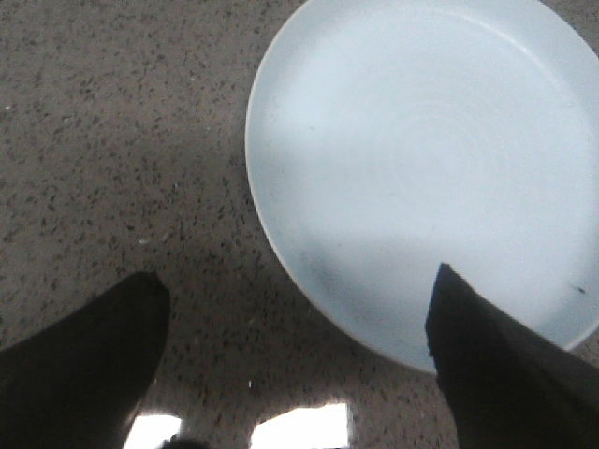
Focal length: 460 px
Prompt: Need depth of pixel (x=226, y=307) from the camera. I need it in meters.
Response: roughly 0.191 m

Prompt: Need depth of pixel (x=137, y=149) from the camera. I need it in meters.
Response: roughly 0.202 m

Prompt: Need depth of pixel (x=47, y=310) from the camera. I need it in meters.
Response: roughly 0.181 m

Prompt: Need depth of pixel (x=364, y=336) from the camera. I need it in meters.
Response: roughly 0.184 m

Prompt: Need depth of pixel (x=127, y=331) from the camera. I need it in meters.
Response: roughly 0.090 m

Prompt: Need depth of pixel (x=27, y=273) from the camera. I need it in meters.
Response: roughly 0.183 m

